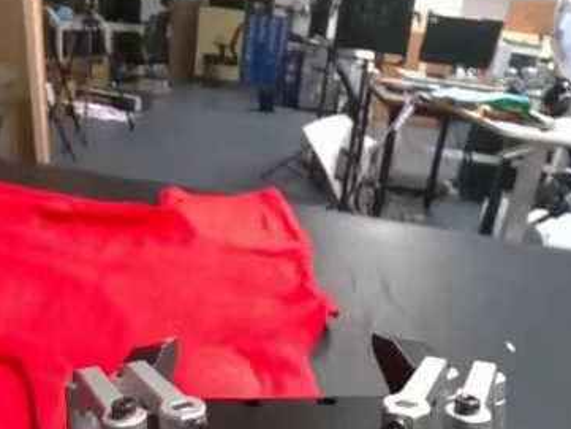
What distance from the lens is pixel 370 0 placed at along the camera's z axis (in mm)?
2072

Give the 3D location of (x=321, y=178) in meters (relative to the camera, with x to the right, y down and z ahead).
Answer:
(0.236, -0.242, 3.528)

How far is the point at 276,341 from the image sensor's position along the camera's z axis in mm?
345

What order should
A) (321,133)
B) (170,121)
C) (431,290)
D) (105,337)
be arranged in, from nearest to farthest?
(105,337), (431,290), (321,133), (170,121)

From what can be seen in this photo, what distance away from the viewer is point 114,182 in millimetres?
614

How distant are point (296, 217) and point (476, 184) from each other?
347.9cm

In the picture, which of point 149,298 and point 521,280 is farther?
point 521,280

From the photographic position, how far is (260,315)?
372mm

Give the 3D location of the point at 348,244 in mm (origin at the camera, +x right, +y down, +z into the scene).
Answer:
(63, 31, 531)

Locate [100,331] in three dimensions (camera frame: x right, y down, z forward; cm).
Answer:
(-12.1, 7.6, 33.0)

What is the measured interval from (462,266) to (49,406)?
394mm

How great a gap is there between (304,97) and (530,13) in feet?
9.120

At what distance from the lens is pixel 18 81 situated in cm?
120.4

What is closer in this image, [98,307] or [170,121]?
[98,307]

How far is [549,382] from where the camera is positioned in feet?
1.177

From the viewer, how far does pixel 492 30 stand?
3.626 m

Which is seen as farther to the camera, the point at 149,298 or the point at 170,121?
the point at 170,121

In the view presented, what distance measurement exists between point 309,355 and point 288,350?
0.74 inches

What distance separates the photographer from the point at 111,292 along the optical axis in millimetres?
370

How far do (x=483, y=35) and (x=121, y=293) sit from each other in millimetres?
3779

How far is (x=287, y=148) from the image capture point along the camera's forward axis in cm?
433.9

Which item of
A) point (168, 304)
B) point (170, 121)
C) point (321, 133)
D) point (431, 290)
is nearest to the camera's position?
point (168, 304)

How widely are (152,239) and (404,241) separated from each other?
0.263 m
